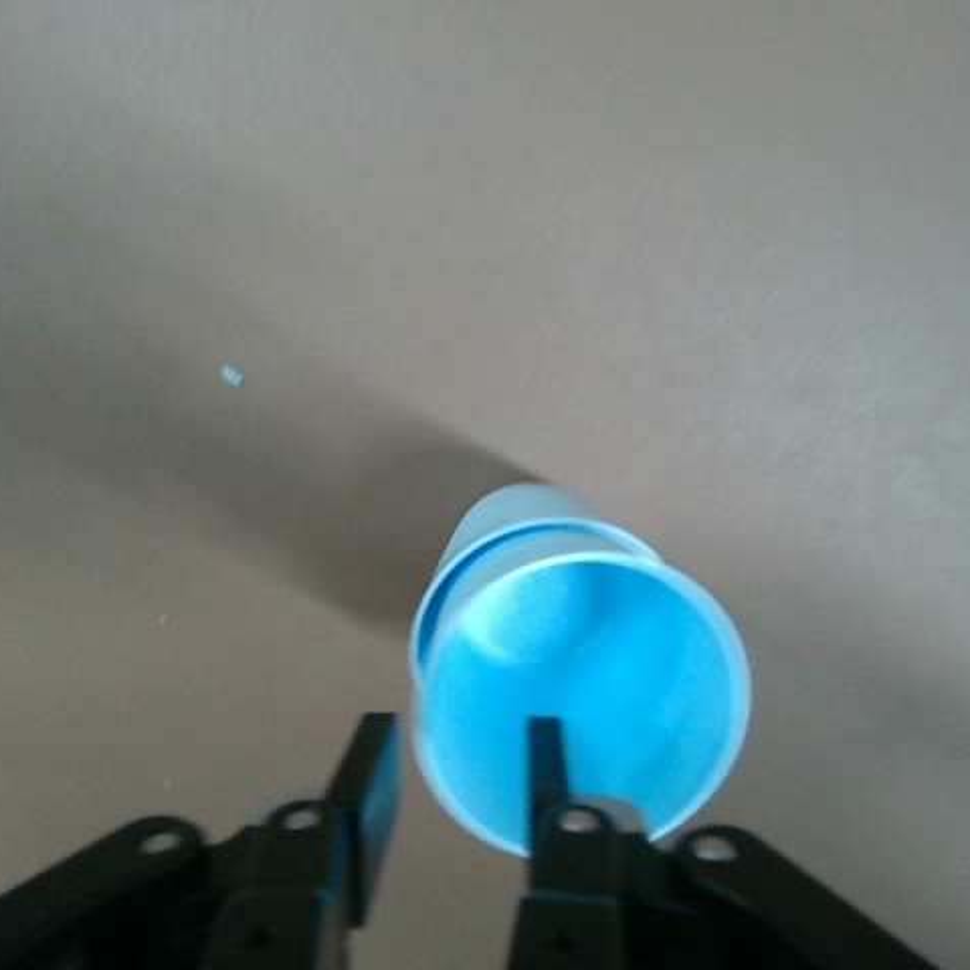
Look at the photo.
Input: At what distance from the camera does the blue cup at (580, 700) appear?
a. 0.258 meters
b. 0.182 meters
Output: a.
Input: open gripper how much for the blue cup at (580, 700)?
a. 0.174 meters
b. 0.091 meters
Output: b.
